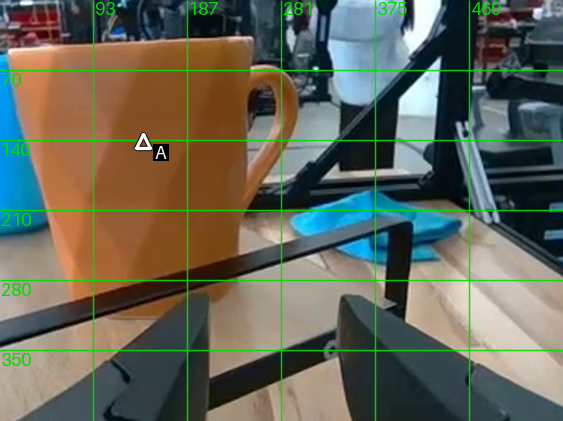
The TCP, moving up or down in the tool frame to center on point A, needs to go 23 millimetres up.
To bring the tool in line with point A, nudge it left.
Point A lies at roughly 174 millimetres from the camera.
